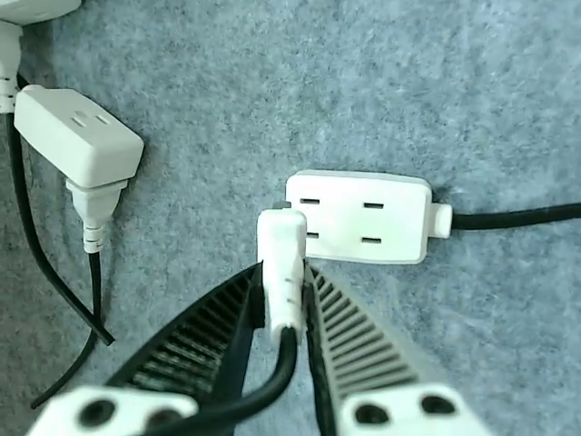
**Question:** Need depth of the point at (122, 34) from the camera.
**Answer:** 17.5cm

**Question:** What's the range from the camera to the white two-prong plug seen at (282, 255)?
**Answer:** 12.5cm

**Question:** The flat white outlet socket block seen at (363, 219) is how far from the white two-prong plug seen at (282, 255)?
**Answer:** 3.3cm

